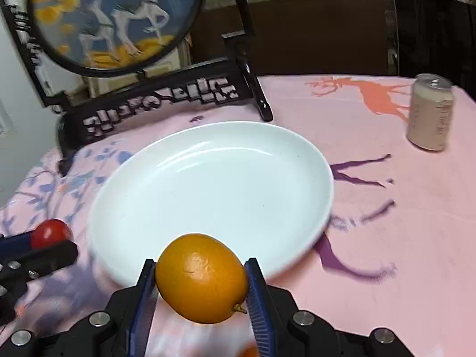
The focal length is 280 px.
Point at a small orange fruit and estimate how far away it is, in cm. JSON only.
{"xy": [200, 277], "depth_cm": 10.0}
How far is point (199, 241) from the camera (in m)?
0.11
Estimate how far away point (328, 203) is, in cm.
21.7
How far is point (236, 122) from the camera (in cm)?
35.8
